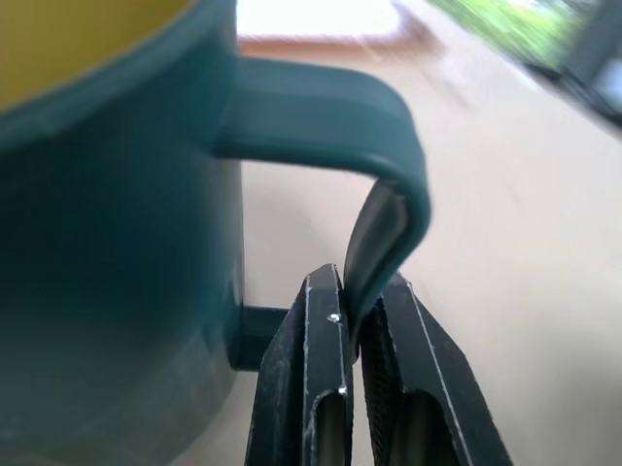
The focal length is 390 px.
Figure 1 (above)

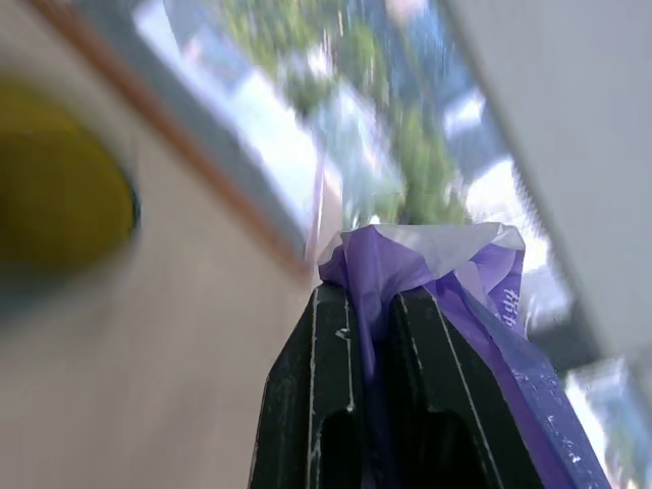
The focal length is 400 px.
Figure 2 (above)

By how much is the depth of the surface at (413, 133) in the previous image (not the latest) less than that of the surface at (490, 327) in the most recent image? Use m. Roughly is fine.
0.03 m
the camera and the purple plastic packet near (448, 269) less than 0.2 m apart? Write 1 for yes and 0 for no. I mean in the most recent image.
1
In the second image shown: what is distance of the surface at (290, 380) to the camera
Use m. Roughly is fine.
0.06 m
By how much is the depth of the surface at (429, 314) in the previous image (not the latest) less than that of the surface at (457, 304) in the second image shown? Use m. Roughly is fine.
0.03 m
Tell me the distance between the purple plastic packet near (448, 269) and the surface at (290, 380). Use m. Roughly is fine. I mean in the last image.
0.06 m
